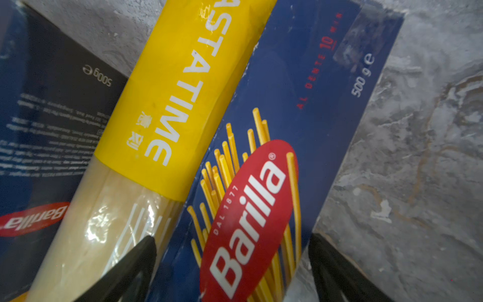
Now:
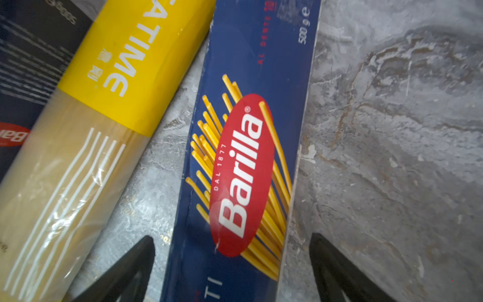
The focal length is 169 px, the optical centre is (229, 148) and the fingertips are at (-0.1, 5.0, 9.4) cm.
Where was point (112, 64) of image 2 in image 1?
[153, 129]
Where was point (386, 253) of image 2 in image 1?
out of view
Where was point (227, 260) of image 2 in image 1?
out of view
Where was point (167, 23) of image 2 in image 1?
[210, 77]
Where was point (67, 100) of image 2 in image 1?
[107, 171]
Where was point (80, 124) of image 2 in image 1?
[122, 199]
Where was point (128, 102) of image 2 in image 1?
[172, 171]
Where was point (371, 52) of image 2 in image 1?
[449, 83]
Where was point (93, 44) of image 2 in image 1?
[130, 107]
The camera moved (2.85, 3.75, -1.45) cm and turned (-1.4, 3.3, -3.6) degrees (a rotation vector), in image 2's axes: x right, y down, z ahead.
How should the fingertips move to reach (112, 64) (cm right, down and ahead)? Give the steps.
In image 1: (153, 129)
Lens distortion: small
Without the rotation = (153, 129) rotated by (1.4, -3.3, 3.6) degrees = (142, 119)
Parallax in y = 119 - 64 = 55 px
Pixels from centre = 119 - 148 = -29 px
Depth = (focal length · move down - pixels from centre · move ahead) / parallax = (169 · 3.75 - (-29) · (-1.45)) / 55 = (633.75 - 42.05) / 55 = 591.7 / 55 = 10.8 cm
Right of the camera ≈ -7.5 cm
Down from the camera ≈ -5.0 cm
Offset = (right, down, depth) - fingertips = (-7.5, -5.0, 10.8) - (-0.1, 5.0, 9.4) = (-7.4, -10.0, 1.4) cm
Between the fingers? no
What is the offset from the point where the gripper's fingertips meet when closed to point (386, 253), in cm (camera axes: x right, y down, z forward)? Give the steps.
In image 1: out of view, so can't triangulate
Depth by eye ≈ 11.9 cm
Right of the camera ≈ 11.1 cm
Down from the camera ≈ 6.9 cm
Offset = (right, down, depth) - fingertips = (11.1, 6.9, 11.9) - (-0.1, 5.0, 9.4) = (11.2, 1.9, 2.5) cm
Between the fingers? no
